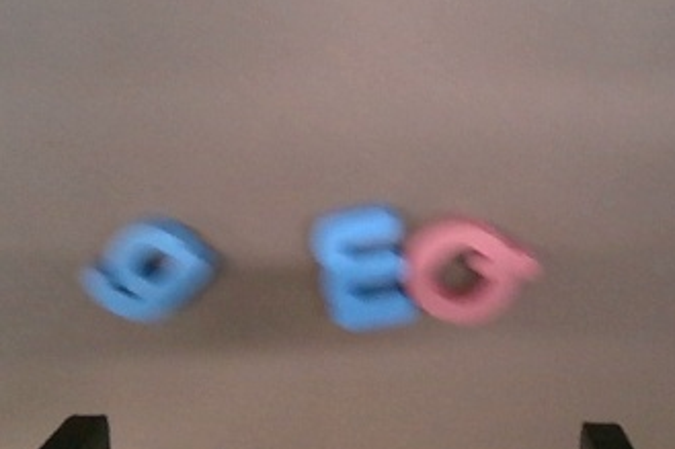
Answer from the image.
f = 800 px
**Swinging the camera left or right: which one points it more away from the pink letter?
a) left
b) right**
a) left

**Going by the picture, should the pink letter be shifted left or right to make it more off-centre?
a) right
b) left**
a) right

